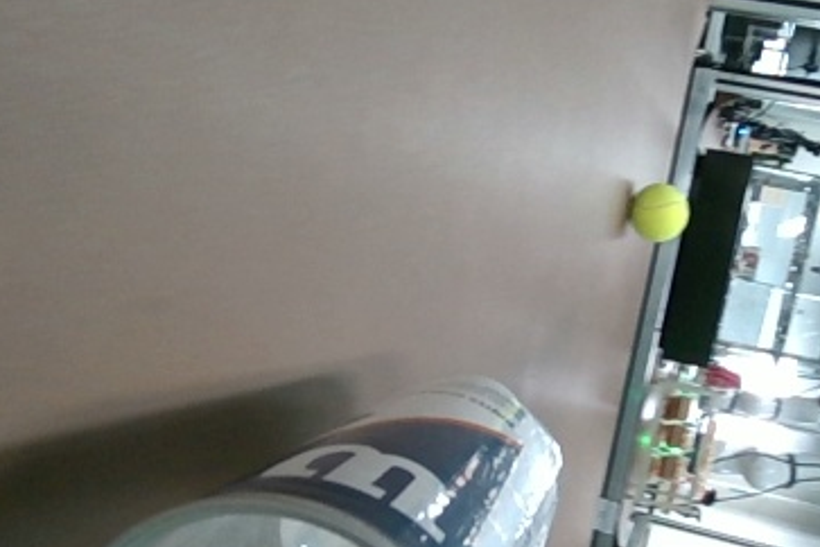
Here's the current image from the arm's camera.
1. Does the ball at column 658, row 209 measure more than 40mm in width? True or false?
True
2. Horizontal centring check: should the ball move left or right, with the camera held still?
Left
